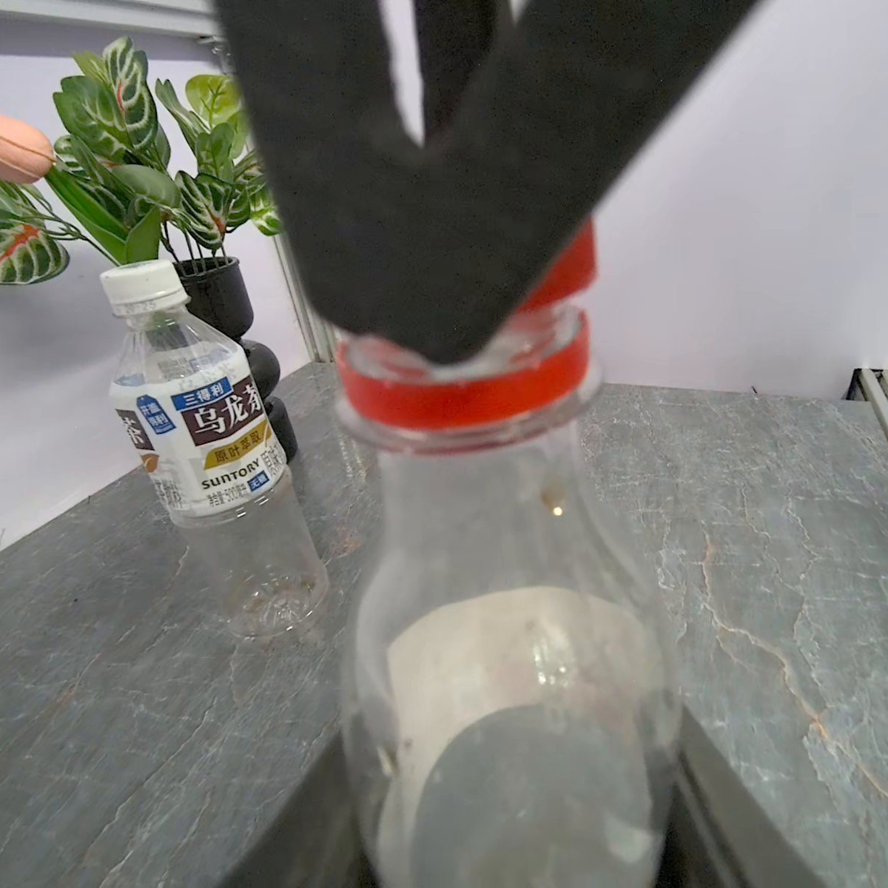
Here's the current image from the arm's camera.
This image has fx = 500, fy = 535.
Find the distance between the white cap and the camera. Roughly is fine. Spell it out.
Answer: nine inches
Find the depth of the bottle seen at x=187, y=402. Roughly is fine. Spell it out.
Answer: nine inches
Sanity check: how long is the bottle seen at x=187, y=402 really? Roughly is fine. Spell it out.
Answer: eight inches
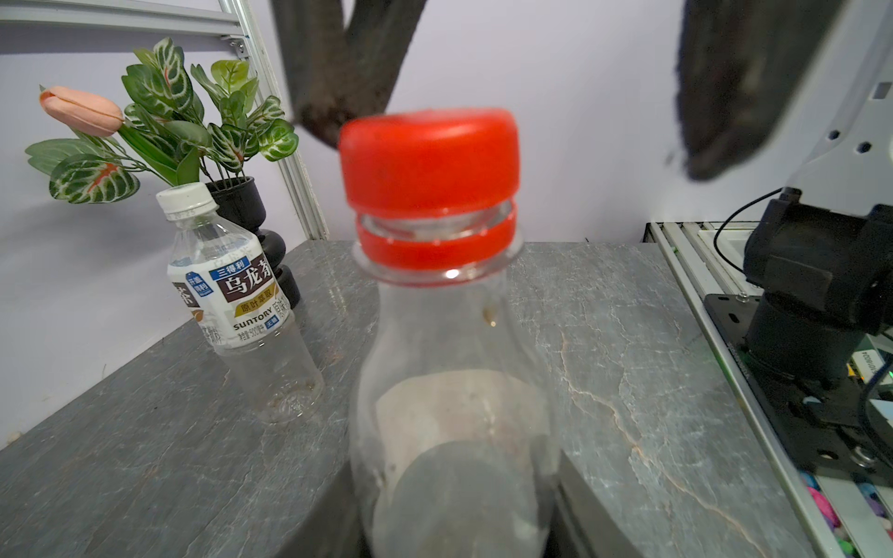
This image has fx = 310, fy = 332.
Find the distance between the bottle seen at x=218, y=268 and the camera. Roughly is fine. Spell it out.
Answer: nine inches
Find the depth of the white cap. Roughly is fine. Spell it out.
Answer: nine inches
